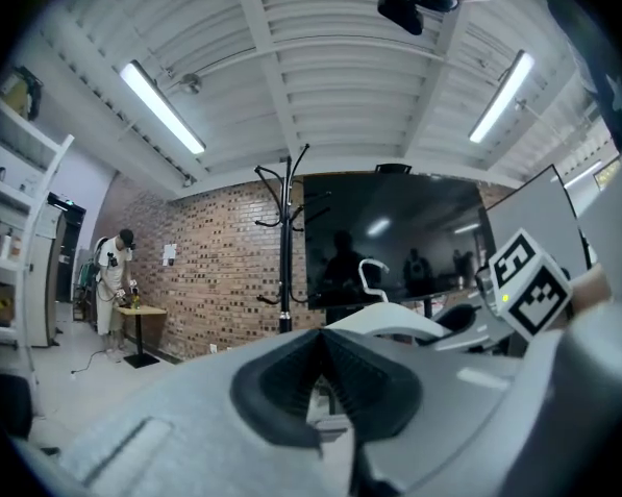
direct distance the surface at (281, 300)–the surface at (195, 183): 2.47 m.
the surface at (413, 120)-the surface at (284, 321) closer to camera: The surface at (284, 321).
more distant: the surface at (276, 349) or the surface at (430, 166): The surface at (430, 166).
